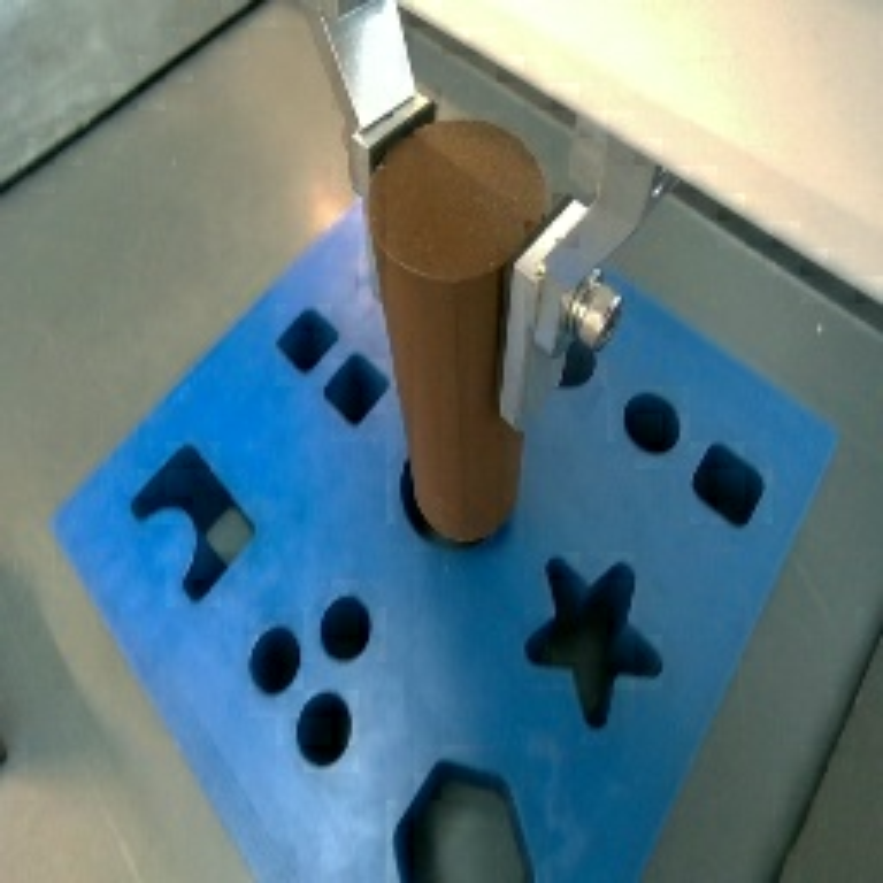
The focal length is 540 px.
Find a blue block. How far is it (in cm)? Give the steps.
Pixel: (677, 546)
Opposite edges: (133, 436), (715, 705)
Size in pixels = sqrt((715 - 133)**2 + (705 - 436)**2) = 641 px
True size ~ 24.0 cm
Distance from the camera = focal length * true size / size in pixels = 540 * 24.0 / 641 = 20.2 cm
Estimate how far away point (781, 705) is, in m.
0.217
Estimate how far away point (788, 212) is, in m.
0.066
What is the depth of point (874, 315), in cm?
28.3
